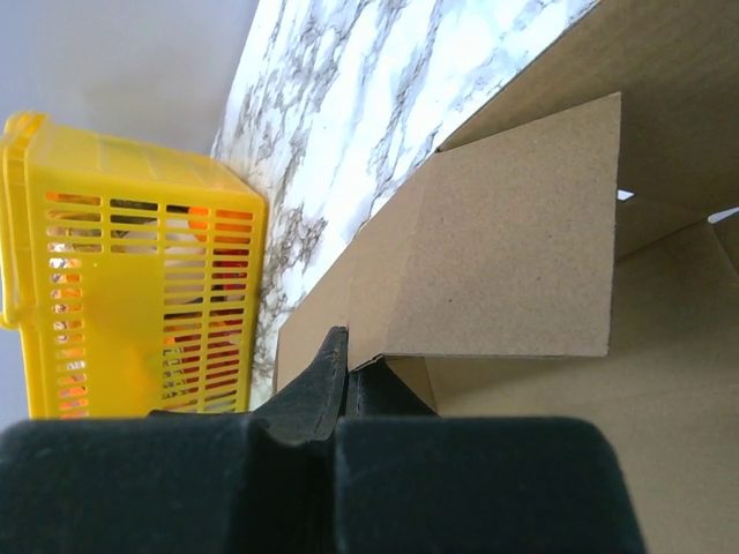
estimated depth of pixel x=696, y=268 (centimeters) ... 15.0
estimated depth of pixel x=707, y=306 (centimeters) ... 14.6
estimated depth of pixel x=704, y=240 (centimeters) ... 14.8
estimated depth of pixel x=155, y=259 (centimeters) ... 46.2
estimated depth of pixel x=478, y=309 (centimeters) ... 8.5
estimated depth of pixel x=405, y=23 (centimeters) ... 29.0
